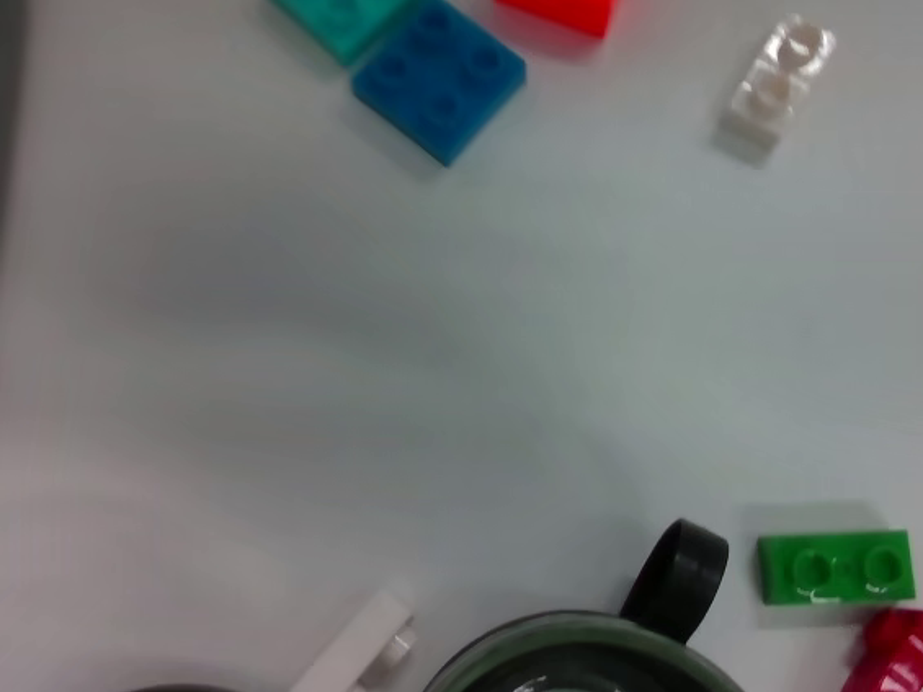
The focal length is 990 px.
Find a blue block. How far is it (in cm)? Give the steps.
Pixel: (441, 75)
Endpoints: (397, 125), (483, 30)
Size in the image = √((483 − 397)² + (125 − 30)²) = 128 px
Real size ≈ 3.3 cm
Depth = focal length × real size / size in the image = 990 × 3.3 / 128 = 25.5 cm
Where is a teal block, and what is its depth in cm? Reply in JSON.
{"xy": [343, 2], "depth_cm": 25.1}
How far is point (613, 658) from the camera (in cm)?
18.2
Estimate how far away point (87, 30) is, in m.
0.258
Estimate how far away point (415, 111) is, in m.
0.245
